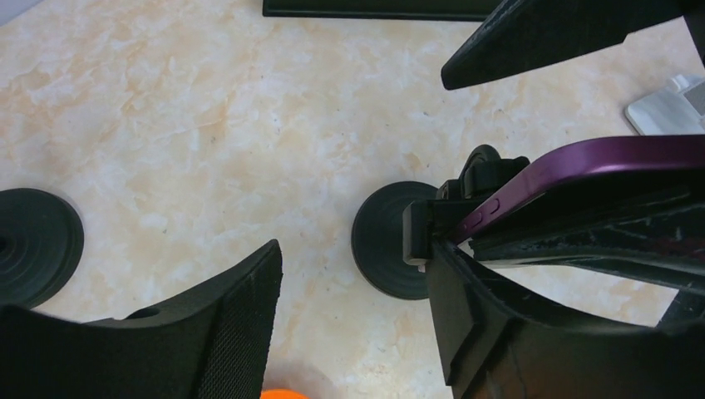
Operator: Camera distance of the surface at (559, 175) (mm)? No need to be exact.
Robot: Roughly 74 millimeters.
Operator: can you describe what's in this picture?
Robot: a wrist camera view of dark gripper fingers by a black object with a purple edge, above a marbled beige surface with round black discs, a bit of something orange and a whitish gadget on the right.
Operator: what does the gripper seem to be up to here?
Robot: handling a black object with a purple edge
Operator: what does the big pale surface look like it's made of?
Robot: it looks like polished stone or tile with a marbled beige pattern.
Operator: From where this photo was taken, how far away is the spot at (581, 165) (mm)? No need to be exact.
Robot: Close to 72 millimeters.
